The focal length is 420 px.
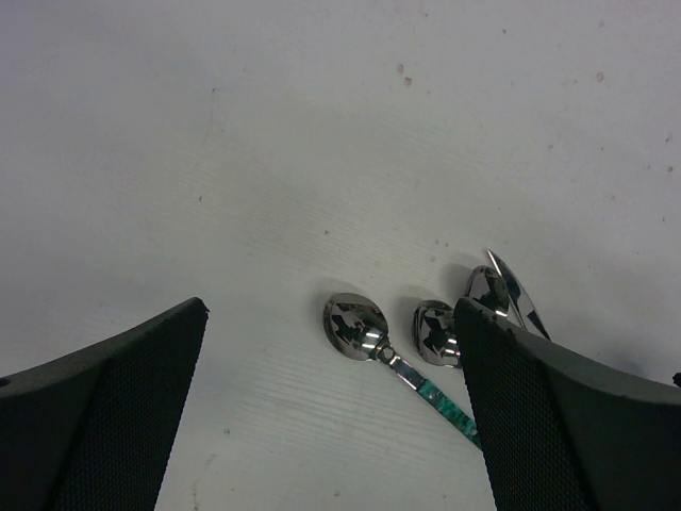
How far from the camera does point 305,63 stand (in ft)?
0.981

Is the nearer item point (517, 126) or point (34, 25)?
point (34, 25)

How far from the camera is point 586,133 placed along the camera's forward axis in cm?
35.5

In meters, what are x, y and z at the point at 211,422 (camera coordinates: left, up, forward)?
(0.093, -0.111, 0.281)

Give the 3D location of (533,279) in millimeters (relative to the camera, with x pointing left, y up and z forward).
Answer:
(-154, -17, 341)

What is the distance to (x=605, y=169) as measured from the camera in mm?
359

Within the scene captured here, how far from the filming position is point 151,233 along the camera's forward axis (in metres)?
0.274

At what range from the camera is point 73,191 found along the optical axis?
10.36 inches

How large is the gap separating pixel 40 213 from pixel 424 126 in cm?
27.0

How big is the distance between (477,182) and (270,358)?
8.19 inches

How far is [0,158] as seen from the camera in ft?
0.834

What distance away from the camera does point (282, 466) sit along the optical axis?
292 millimetres

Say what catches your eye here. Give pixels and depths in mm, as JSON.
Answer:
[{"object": "pink-handled spoon", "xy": [434, 329], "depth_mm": 291}, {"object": "teal-handled spoon", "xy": [355, 324], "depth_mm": 275}]

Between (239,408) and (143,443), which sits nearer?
(143,443)

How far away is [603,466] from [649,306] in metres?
0.386

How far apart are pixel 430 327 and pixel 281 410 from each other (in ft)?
0.395

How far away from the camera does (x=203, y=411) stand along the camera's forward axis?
280 mm

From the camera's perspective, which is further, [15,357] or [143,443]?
[15,357]
